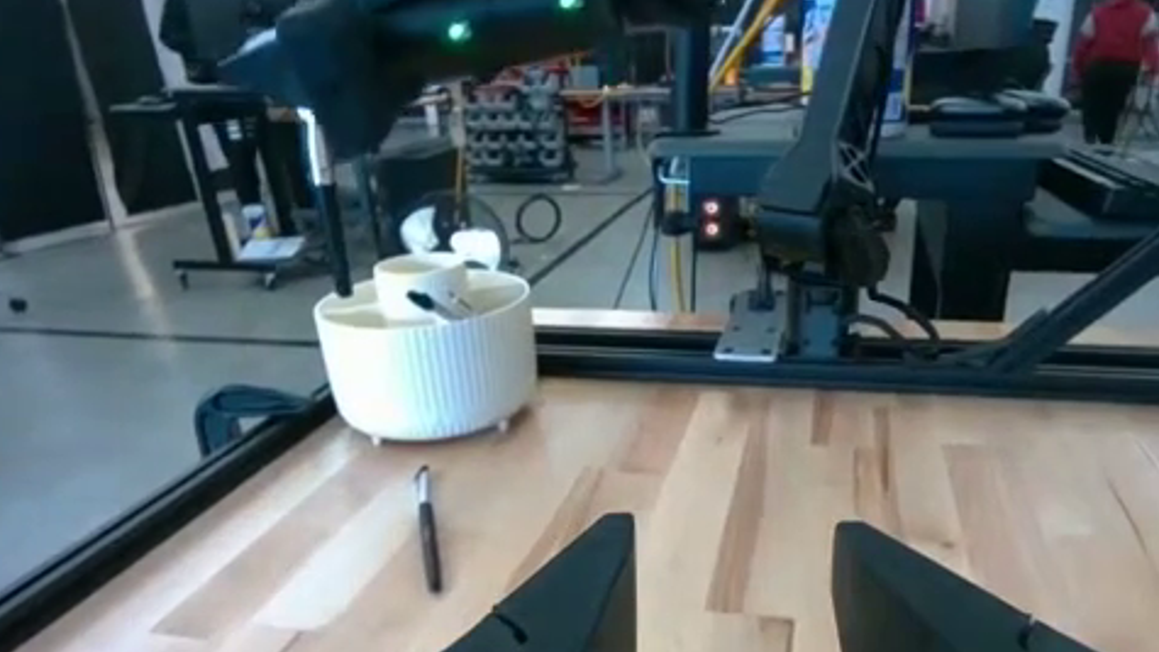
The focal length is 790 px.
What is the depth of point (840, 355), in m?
0.627
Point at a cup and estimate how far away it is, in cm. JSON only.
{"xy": [430, 272], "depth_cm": 52.2}
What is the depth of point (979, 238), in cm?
88.3
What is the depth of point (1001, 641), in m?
0.071
